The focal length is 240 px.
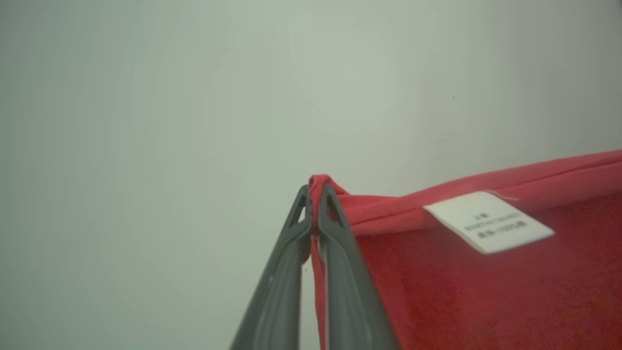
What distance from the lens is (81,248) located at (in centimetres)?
46.3

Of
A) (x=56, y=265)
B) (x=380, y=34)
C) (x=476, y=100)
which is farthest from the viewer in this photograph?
(x=476, y=100)

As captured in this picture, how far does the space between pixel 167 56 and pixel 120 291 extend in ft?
1.690

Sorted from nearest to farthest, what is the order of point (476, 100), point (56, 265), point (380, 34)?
point (56, 265), point (380, 34), point (476, 100)

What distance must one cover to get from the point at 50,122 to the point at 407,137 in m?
0.810

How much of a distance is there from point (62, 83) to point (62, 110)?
54 millimetres

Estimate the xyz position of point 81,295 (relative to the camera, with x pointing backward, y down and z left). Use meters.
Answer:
(-0.459, 0.227, 0.475)

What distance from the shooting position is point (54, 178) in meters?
0.441

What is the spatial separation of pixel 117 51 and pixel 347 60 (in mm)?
505

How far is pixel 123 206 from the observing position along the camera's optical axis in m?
0.480

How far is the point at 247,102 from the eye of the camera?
52.0 centimetres

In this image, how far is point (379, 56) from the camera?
588 mm

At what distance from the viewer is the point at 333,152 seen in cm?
56.1

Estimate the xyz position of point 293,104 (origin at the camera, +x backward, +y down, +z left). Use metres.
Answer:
(-0.539, -0.188, 0.041)

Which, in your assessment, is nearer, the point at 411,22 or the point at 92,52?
the point at 92,52

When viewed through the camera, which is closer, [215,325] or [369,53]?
[215,325]

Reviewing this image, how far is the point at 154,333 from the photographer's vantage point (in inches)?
19.08

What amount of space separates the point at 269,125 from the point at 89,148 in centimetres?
36.8

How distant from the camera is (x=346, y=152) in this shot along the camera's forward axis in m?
0.572

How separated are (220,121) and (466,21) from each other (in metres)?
0.794

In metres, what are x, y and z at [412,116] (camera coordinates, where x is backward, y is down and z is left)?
(-0.634, -0.189, -0.275)

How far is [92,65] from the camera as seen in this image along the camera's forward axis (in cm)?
45.7
